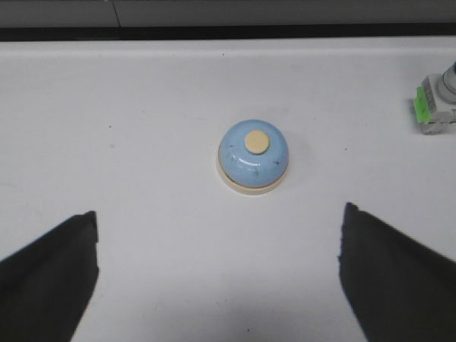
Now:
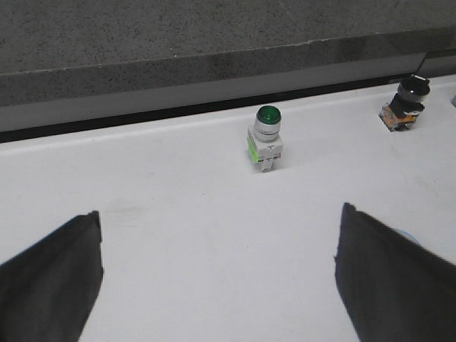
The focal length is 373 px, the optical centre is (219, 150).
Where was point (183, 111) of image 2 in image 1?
[333, 31]
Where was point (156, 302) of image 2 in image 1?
[281, 265]
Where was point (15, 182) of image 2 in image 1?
[139, 92]
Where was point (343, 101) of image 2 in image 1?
out of view
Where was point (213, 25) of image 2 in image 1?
out of view
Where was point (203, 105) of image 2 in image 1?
[361, 27]
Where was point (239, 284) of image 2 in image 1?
hidden
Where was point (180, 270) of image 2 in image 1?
[310, 235]
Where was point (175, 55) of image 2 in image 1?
out of view
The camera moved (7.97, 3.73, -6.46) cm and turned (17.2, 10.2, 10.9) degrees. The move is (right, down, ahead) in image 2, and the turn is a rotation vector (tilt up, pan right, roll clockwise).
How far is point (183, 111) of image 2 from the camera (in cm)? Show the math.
In image 1: (333, 31)
Lens distortion: small
Without the rotation = (333, 31) rotated by (-17.2, -10.2, -10.9) degrees = (247, 137)
Parallax in x = 247 - 183 = 64 px
Pixels from centre = 247 - 219 = 28 px
Depth = (focal length * move right - pixels from centre * move ahead) / parallax = (373 * 7.97 - 28 * (-6.46)) / 64 = (2972.81 - (-180.88)) / 64 = 3153.69 / 64 = 49.3 cm
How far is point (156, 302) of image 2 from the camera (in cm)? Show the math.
In image 1: (281, 265)
Lens distortion: small
Without the rotation = (281, 265) rotated by (-17.2, -10.2, -10.9) degrees = (253, 390)
Parallax in x = 253 - 156 = 97 px
Pixels from centre = 253 - 219 = 34 px
Depth = (focal length * move right - pixels from centre * move ahead) / parallax = (373 * 7.97 - 34 * (-6.46)) / 97 = (2972.81 - (-219.64)) / 97 = 3192.45 / 97 = 32.9 cm
